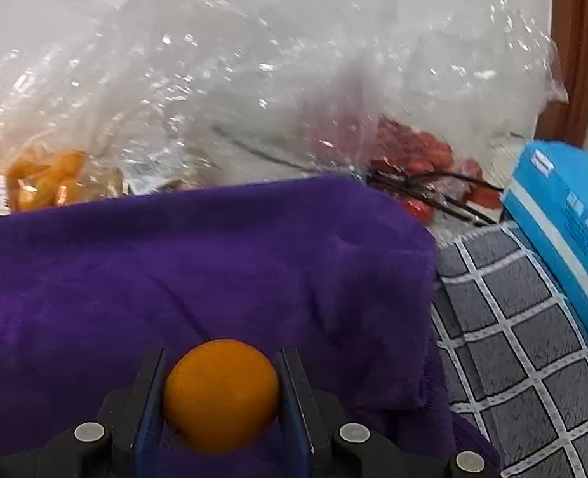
Operator: How far is the spot at pixel x=540, y=191 to the spot at pixel x=481, y=392?
A) 13.5 cm
B) 7.3 cm
C) 24.9 cm
Robot: A) 13.5 cm
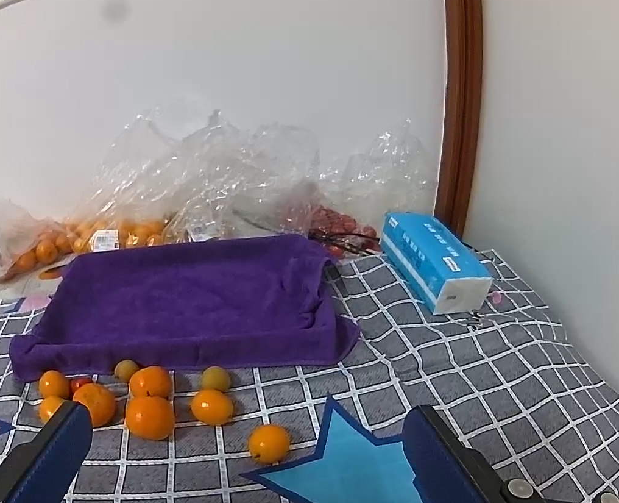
Operator: How far is the spot at pixel x=300, y=413 to the spot at pixel x=139, y=297?
A) 17.2 cm
B) 26.7 cm
Robot: B) 26.7 cm
